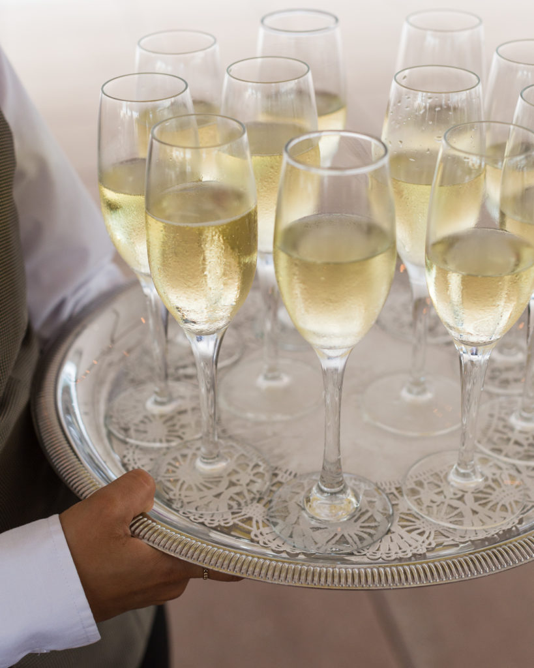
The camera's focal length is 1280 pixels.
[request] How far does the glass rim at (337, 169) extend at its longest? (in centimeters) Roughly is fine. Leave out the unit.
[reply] 5
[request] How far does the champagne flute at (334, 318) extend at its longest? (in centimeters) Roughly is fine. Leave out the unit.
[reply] 20
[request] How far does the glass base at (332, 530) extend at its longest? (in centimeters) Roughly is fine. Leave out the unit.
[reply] 6
